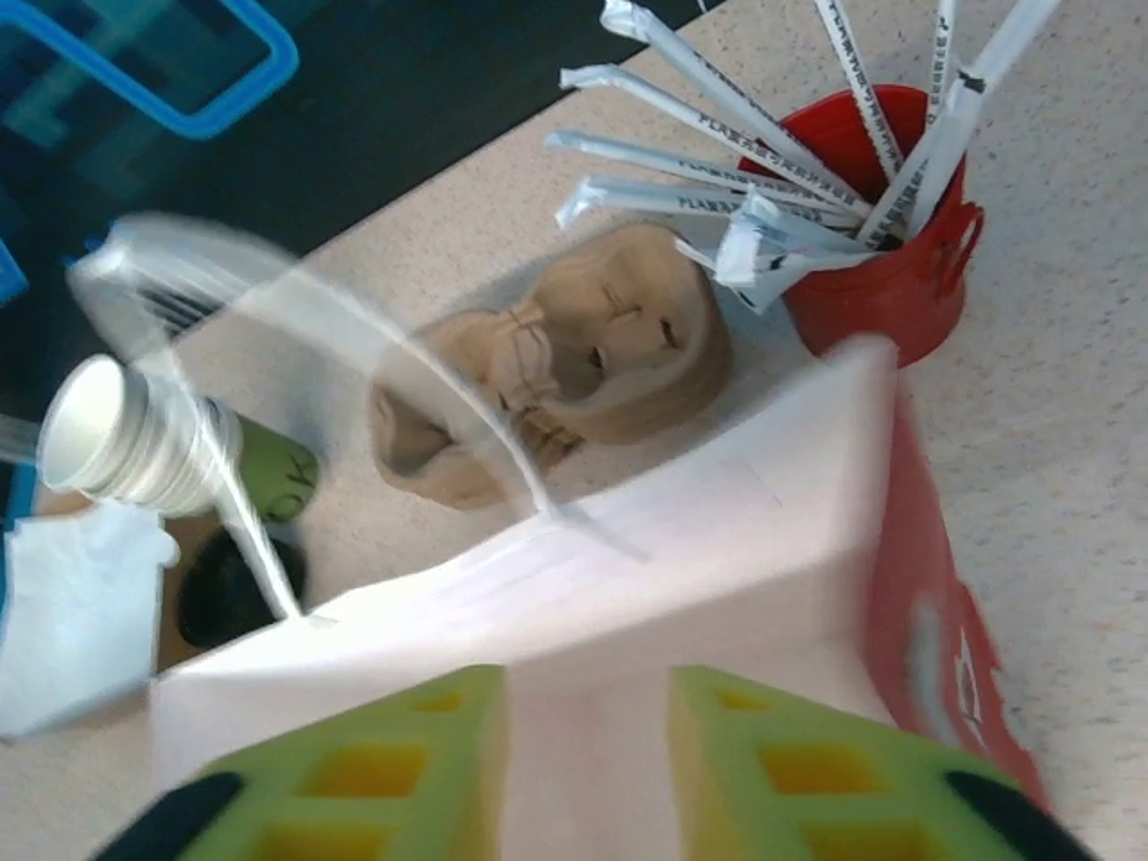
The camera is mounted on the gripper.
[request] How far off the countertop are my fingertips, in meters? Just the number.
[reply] 0.299
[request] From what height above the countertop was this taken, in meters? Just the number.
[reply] 0.387
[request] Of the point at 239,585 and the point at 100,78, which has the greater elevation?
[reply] point at 100,78
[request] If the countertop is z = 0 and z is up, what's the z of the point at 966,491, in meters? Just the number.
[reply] 0.000
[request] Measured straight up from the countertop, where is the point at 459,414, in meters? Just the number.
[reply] 0.056
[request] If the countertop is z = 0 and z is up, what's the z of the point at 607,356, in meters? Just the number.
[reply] 0.052
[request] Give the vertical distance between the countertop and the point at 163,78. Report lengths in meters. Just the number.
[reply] 0.190
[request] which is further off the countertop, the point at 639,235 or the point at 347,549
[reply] point at 639,235
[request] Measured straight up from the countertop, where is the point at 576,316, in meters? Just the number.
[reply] 0.070
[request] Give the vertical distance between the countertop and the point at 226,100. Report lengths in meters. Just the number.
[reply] 0.153
